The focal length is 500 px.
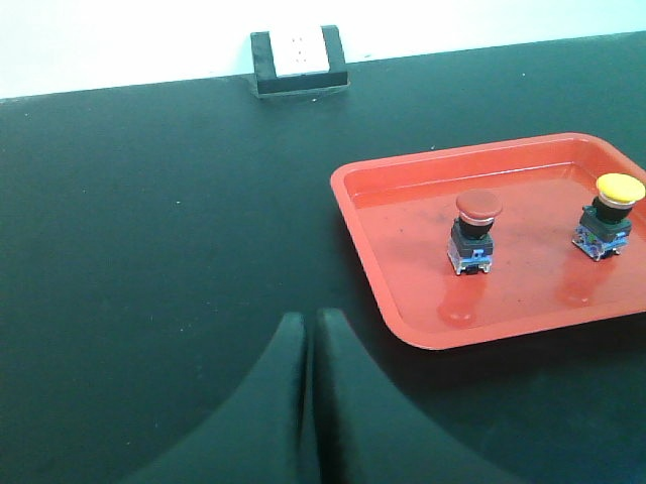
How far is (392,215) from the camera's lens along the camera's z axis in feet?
1.757

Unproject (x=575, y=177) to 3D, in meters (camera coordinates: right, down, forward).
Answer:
(0.302, -0.048, 0.579)

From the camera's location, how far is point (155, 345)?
41.5cm

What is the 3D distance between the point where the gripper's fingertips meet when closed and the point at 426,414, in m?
0.276

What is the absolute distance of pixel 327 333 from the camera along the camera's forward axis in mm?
106

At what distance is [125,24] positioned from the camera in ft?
2.523

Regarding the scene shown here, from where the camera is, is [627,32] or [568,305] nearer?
[568,305]

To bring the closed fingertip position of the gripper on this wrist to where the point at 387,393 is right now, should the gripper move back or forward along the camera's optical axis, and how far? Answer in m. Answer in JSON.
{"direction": "back", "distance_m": 0.038}

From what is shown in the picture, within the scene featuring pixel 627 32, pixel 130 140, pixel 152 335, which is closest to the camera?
pixel 152 335

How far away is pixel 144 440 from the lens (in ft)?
1.156

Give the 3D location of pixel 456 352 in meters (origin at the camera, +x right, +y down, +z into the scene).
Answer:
(0.114, 0.105, 0.399)

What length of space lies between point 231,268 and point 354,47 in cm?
53.1

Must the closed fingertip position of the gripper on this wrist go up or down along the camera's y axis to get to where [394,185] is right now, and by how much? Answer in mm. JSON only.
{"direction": "up", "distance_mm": 70}

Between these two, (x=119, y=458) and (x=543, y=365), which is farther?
(x=543, y=365)

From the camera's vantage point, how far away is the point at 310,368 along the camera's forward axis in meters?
0.282

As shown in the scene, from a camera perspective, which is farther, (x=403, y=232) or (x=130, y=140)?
(x=130, y=140)

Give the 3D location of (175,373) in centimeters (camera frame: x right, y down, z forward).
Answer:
(-10.8, 12.1, 39.4)

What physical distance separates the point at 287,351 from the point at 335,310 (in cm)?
34.7

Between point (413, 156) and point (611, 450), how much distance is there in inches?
13.29

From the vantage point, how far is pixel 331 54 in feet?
2.609

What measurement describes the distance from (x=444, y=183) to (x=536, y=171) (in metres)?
0.112

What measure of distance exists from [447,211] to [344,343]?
18.06 inches

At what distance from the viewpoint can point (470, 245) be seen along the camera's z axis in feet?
1.434

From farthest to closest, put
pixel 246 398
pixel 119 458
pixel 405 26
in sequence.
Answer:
pixel 405 26, pixel 119 458, pixel 246 398

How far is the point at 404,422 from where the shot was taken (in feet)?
0.240

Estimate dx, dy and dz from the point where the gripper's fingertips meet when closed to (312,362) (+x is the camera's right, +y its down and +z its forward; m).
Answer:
(0.000, 0.041, 0.128)

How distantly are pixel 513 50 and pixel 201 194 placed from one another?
2.048 ft
